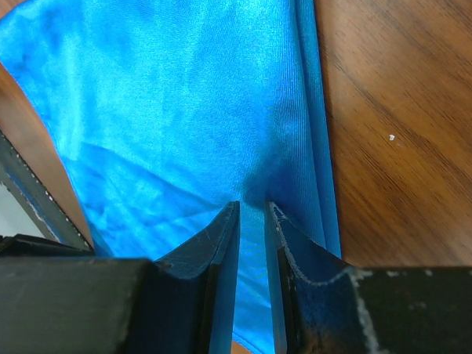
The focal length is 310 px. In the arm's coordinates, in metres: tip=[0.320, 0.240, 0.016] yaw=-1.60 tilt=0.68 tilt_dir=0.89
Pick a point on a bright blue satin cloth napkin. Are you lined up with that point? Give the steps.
Bright blue satin cloth napkin: pixel (173, 89)
Going straight down, the gripper lands at: (256, 203)
Gap right in the picture ≈ -0.049 m
Gap up in the picture ≈ 0.050 m
Picture right, in the arm's axes = (cos(yaw), sin(yaw)) = (cos(-1.60), sin(-1.60)) = (-0.029, -1.000)
Picture up, in the arm's axes = (-sin(yaw), cos(yaw)) = (1.000, -0.029)
Move = gap right × picture right + gap up × picture up = -0.049 × (-0.029, -1.000) + 0.050 × (1.000, -0.029) = (0.051, 0.048) m
Target = tip + move = (0.320, 0.240) + (0.051, 0.048) = (0.371, 0.288) m
Distance to move = √(0.051² + 0.048²) = 0.070 m
Lined up (within 0.02 m)? 0.070 ≥ 0.02, so no
